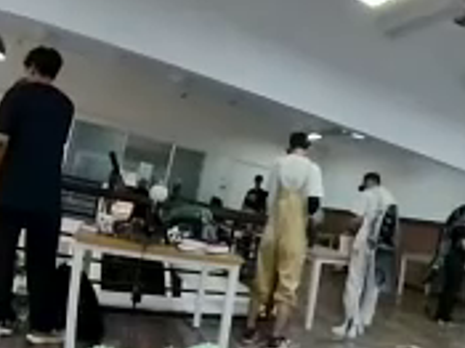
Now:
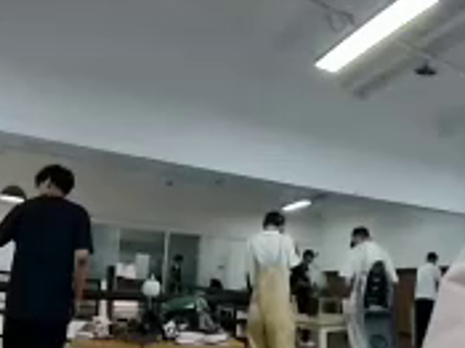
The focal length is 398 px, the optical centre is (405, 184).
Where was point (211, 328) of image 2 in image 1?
[213, 239]
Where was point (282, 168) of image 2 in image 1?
[304, 96]
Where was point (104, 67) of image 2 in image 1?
out of view
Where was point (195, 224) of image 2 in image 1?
[202, 140]
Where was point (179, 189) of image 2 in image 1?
[194, 103]
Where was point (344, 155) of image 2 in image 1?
[366, 93]
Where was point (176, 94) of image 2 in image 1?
[209, 4]
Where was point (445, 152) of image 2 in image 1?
out of view
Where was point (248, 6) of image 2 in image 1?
out of view
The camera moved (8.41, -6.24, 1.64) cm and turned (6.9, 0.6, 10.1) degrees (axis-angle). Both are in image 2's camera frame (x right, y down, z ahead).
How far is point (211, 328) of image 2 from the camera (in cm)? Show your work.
In image 1: (213, 239)
Lens distortion: too large to triangulate
Estimated depth ≈ 239.4 cm
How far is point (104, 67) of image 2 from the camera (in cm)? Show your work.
In image 1: out of view, so can't triangulate
Estimated depth ≈ 291.2 cm
